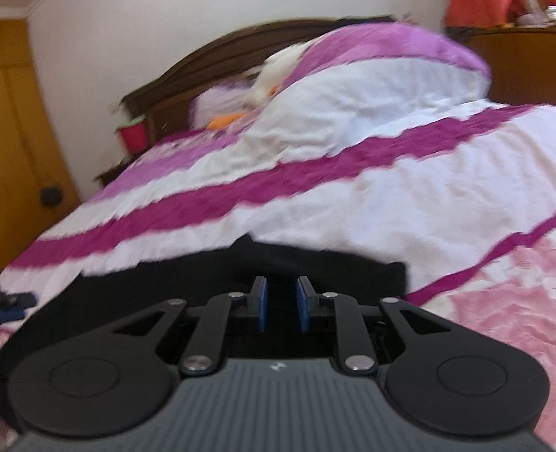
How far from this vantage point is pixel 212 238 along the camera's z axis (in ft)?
1.087

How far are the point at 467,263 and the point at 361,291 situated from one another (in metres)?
0.086

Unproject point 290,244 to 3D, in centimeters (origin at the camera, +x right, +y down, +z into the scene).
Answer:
(1.2, 1.7, 26.2)

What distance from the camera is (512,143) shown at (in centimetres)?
27.6

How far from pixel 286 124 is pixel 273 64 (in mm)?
897

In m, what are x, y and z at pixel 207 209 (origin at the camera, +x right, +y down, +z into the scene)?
(-0.110, -0.025, 0.428)

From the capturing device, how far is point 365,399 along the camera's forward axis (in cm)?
4.5

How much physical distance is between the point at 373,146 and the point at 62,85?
273.4cm

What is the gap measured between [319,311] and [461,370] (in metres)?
0.054

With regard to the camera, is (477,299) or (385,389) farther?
(477,299)

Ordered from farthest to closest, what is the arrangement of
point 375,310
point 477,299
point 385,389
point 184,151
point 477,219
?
point 184,151, point 477,219, point 477,299, point 375,310, point 385,389

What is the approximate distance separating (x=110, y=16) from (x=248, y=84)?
1423 mm

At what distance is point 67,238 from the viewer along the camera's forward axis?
2.115 feet

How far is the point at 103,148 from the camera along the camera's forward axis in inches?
80.28

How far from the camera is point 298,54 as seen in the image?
110.9 centimetres

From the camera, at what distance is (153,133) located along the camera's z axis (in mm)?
1835

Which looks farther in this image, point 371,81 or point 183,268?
point 371,81

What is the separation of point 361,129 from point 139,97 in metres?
1.940

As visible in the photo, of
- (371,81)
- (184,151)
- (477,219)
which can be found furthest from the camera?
(184,151)

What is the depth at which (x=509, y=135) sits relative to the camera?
0.961 ft

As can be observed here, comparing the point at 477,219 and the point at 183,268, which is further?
the point at 183,268

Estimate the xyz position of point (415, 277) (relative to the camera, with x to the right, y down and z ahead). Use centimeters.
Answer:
(10.2, 3.8, 18.5)

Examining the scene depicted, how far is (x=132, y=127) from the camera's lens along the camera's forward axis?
1751 millimetres
